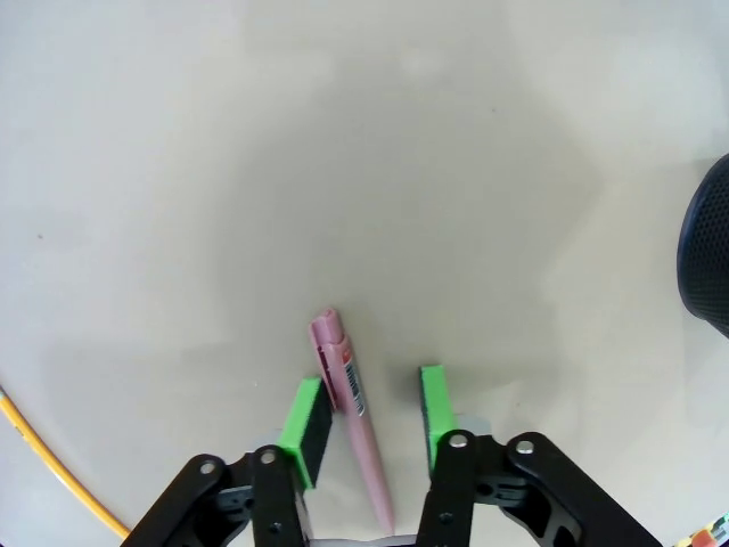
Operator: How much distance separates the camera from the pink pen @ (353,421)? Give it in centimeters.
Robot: ~15.8 centimeters.
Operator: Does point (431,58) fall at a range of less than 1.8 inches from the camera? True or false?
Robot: False.
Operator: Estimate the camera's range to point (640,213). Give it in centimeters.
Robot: ~12.9 centimeters.
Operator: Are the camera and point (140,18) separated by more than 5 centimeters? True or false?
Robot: True.
